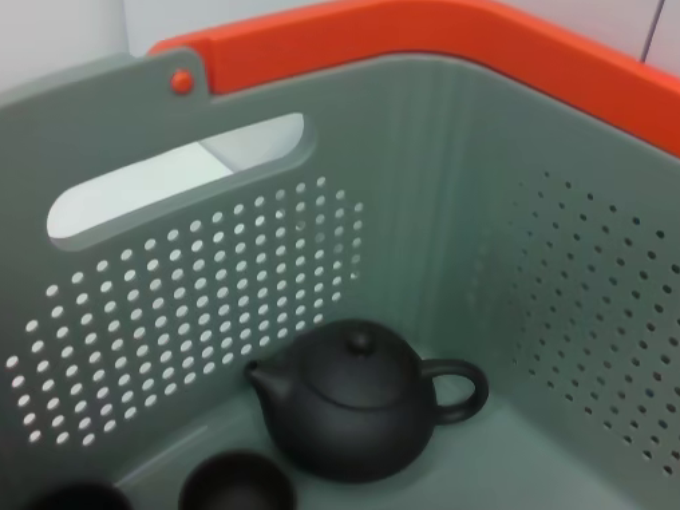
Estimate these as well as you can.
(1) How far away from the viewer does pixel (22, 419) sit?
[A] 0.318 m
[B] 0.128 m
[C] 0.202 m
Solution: [A]
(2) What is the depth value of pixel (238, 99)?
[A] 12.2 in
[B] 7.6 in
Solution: [A]
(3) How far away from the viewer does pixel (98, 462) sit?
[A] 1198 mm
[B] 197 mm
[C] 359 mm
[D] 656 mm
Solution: [C]
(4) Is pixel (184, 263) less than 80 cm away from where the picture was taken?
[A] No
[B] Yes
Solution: [B]
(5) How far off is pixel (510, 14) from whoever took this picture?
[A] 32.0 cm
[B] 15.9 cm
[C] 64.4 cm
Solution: [A]
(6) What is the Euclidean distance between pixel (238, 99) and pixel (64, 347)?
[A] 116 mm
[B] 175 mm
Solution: [A]
